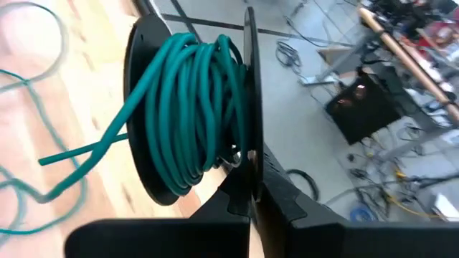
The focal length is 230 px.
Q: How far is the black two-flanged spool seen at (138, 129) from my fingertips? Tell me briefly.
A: The separation between the fingertips and the black two-flanged spool seen at (138, 129) measures 2.1 in.
